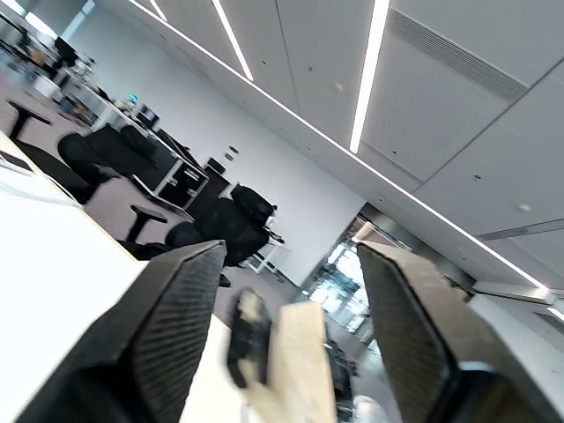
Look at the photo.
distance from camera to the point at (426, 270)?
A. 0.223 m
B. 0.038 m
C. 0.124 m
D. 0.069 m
D

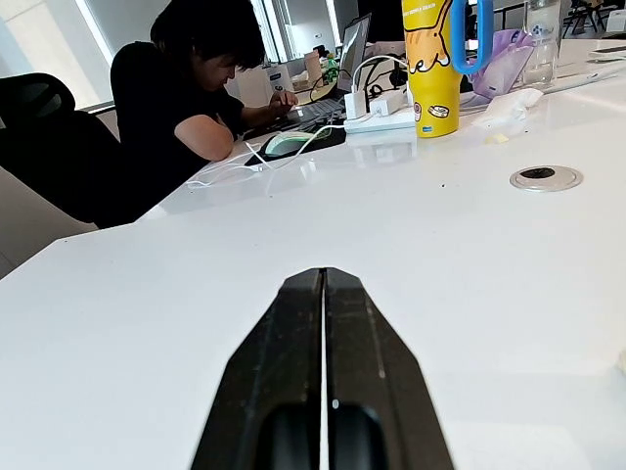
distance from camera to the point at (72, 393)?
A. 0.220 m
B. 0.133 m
A

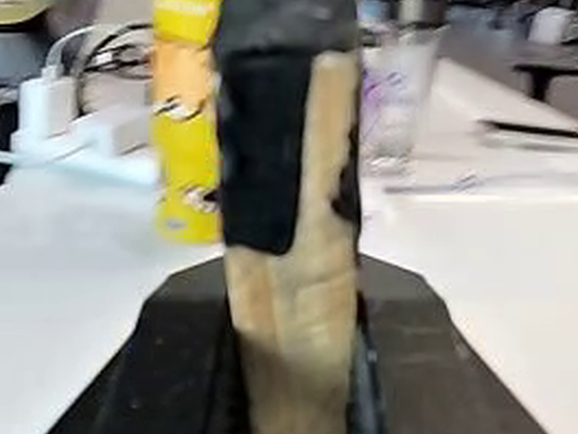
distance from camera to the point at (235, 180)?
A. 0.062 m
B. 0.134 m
A

